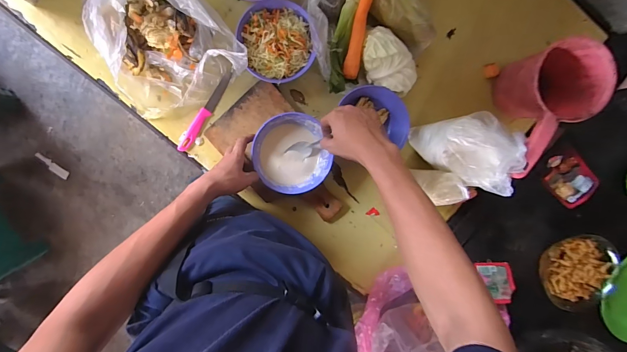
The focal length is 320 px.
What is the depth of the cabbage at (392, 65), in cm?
58.6
